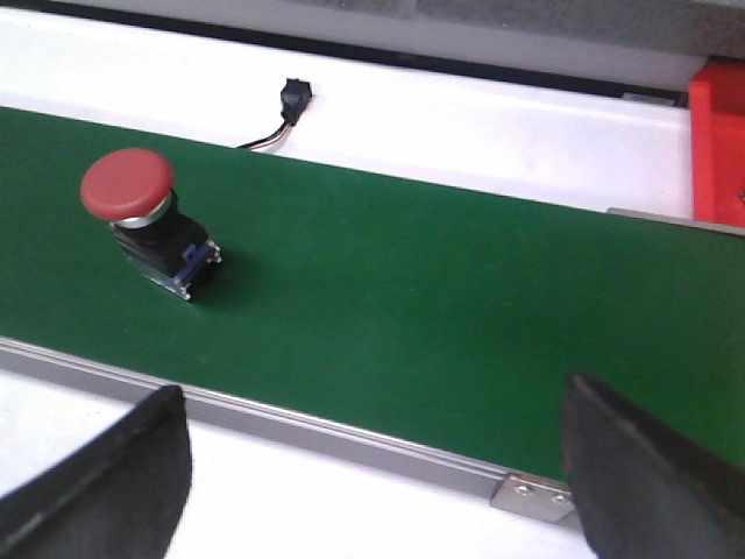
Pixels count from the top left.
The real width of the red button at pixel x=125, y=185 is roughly 36 millimetres.
